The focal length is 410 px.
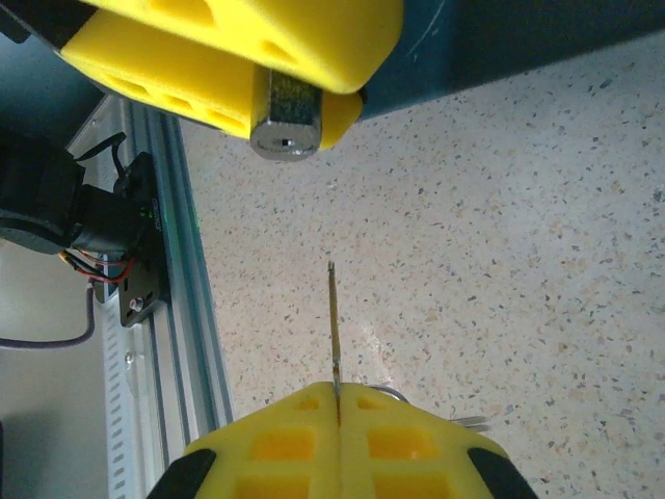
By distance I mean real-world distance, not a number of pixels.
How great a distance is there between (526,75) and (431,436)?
0.224 m

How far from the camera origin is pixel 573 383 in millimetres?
177

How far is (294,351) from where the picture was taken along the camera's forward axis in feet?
0.901

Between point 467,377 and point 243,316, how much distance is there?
17.5cm

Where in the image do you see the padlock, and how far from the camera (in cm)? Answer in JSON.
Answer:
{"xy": [286, 119], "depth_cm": 6.8}

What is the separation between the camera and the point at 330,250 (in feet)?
0.913

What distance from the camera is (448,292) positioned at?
22.1cm

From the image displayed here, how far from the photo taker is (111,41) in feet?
0.256

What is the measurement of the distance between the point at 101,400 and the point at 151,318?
105 mm

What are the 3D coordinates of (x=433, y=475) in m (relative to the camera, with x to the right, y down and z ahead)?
(0.014, 0.032, 0.058)

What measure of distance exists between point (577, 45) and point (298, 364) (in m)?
0.245

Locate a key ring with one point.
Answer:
(394, 393)

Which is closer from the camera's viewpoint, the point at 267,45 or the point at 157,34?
the point at 267,45

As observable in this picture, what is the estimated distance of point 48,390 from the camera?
1.599 ft

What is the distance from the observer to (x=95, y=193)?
15.19 inches

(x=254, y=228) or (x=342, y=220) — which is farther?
(x=254, y=228)

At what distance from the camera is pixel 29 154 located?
12.92 inches

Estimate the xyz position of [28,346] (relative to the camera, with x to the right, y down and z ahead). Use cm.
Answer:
(-23.6, 7.2, 31.1)

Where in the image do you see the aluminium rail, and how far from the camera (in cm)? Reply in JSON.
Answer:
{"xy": [178, 292], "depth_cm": 37.3}

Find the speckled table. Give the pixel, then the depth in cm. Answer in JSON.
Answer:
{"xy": [499, 261], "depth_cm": 20.9}

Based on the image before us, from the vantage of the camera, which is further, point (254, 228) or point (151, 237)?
point (151, 237)
